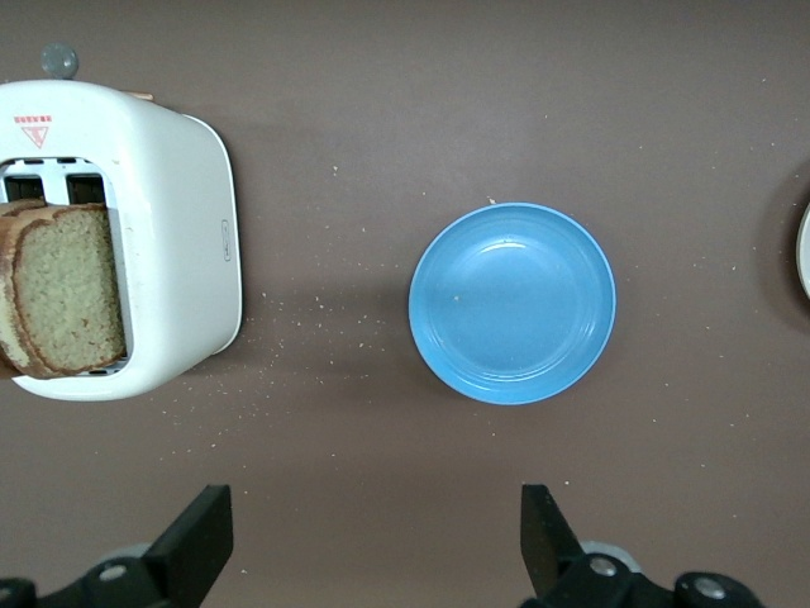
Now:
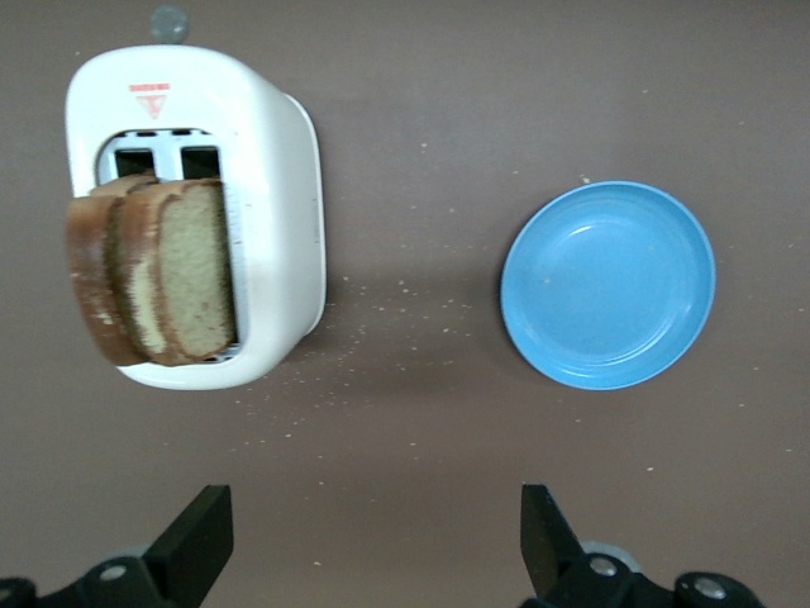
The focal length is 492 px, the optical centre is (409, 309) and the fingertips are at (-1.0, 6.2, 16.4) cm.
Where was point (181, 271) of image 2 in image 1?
[51, 291]
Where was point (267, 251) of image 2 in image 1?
[150, 271]
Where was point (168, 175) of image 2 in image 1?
[56, 200]
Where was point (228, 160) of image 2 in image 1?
[110, 186]
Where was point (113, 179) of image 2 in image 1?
[4, 202]
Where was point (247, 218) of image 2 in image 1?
[128, 240]
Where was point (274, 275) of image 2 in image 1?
[157, 293]
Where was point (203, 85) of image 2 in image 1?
[83, 118]
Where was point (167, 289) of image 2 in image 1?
[29, 308]
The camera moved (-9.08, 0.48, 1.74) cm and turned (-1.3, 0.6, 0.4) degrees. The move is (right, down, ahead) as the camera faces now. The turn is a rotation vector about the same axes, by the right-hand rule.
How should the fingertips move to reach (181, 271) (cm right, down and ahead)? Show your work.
In image 1: (51, 291)
Lens distortion: small
Without the rotation = (51, 291) rotated by (1.3, -0.6, -0.4) degrees = (43, 282)
Parallax in x = 43 - 181 = -138 px
Pixels from centre = 43 - 409 = -366 px
Depth = (focal length * move right - pixels from centre * move ahead) / parallax = (492 * (-9.08) - (-366) * 1.74) / (-138) = (-4467.36 - (-636.84)) / (-138) = -3830.52 / (-138) = 27.8 cm
Right of the camera = (x - centre x) * depth / focal length = (181 - 409) * 27.8 / 492 = -12.9 cm
Down from the camera = (y - centre y) * depth / focal length = (271 - 309) * 27.8 / 492 = -2.1 cm
From the fingertips = (right, down, depth) - fingertips = (-12.9, -2.1, 27.8) - (-1.0, 6.2, 16.4) = (-11.9, -8.3, 11.4) cm
Would closing now pinch that exact spot? no
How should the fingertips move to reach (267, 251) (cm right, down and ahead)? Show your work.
In image 1: (150, 271)
Lens distortion: small
Without the rotation = (150, 271) rotated by (1.3, -0.6, -0.4) degrees = (143, 261)
Parallax in x = 143 - 267 = -124 px
Pixels from centre = 143 - 409 = -266 px
Depth = (focal length * move right - pixels from centre * move ahead) / parallax = (492 * (-9.08) - (-266) * 1.74) / (-124) = (-4467.36 - (-462.84)) / (-124) = -4004.52 / (-124) = 32.3 cm
Right of the camera = (x - centre x) * depth / focal length = (267 - 409) * 32.3 / 492 = -9.3 cm
Down from the camera = (y - centre y) * depth / focal length = (251 - 309) * 32.3 / 492 = -3.8 cm
From the fingertips = (right, down, depth) - fingertips = (-9.3, -3.8, 32.3) - (-1.0, 6.2, 16.4) = (-8.3, -10.0, 15.9) cm
Would closing now pinch that exact spot? no
